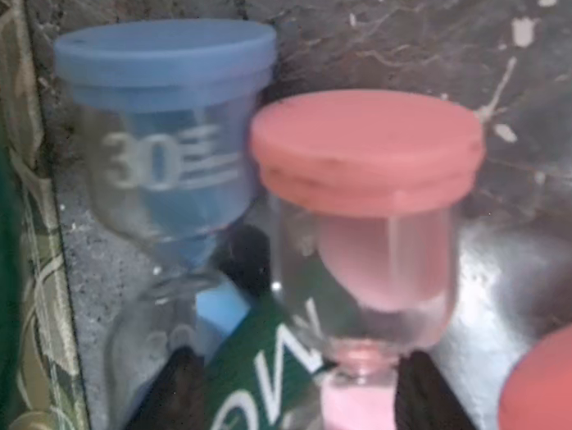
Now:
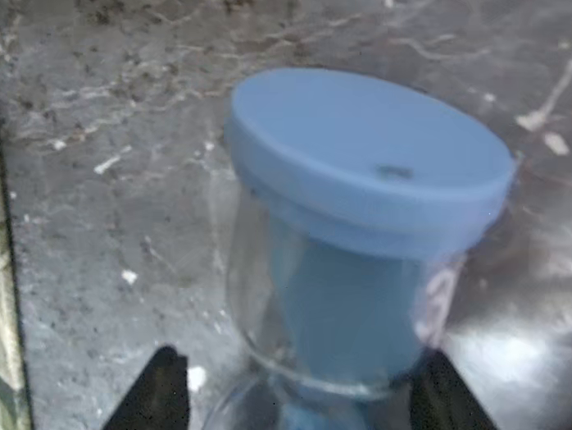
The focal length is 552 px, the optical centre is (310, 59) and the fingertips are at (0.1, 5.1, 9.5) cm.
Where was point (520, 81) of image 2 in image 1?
[469, 80]
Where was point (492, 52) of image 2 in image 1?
[443, 57]
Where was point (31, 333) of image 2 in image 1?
[82, 327]
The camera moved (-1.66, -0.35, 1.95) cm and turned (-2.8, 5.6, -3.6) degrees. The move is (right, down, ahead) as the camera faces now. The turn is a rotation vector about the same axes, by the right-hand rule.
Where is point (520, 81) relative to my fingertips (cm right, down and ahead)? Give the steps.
Match in image 1: (469, 80)
Lens distortion: small
With the camera's turn undone = (469, 80) rotated by (2.8, -5.6, 3.6) degrees = (411, 61)
Parallax in x = 411 - 520 = -109 px
Pixels from centre = 411 - 310 = 101 px
Depth = (focal length * move right - pixels from centre * move ahead) / parallax = (552 * (-1.66) - 101 * 1.95) / (-109) = (-916.32 - 196.95) / (-109) = -1113.27 / (-109) = 10.2 cm
Right of the camera = (x - centre x) * depth / focal length = (520 - 310) * 10.2 / 552 = 3.9 cm
Down from the camera = (y - centre y) * depth / focal length = (81 - 59) * 10.2 / 552 = 0.4 cm
Offset = (right, down, depth) - fingertips = (3.9, 0.4, 10.2) - (0.1, 5.1, 9.5) = (3.8, -4.7, 0.7) cm
Between the fingers? no
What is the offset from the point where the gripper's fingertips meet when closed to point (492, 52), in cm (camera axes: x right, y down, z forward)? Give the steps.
Match in image 1: (443, 57)
Lens distortion: small
With the camera's turn undone = (443, 57) rotated by (2.8, -5.6, 3.6) degrees = (388, 37)
Parallax in x = 388 - 492 = -104 px
Pixels from centre = 388 - 310 = 78 px
Depth = (focal length * move right - pixels from centre * move ahead) / parallax = (552 * (-1.66) - 78 * 1.95) / (-104) = (-916.32 - 152.1) / (-104) = -1068.42 / (-104) = 10.3 cm
Right of the camera = (x - centre x) * depth / focal length = (492 - 310) * 10.3 / 552 = 3.4 cm
Down from the camera = (y - centre y) * depth / focal length = (52 - 59) * 10.3 / 552 = -0.1 cm
Offset = (right, down, depth) - fingertips = (3.4, -0.1, 10.3) - (0.1, 5.1, 9.5) = (3.3, -5.2, 0.8) cm
Between the fingers? no
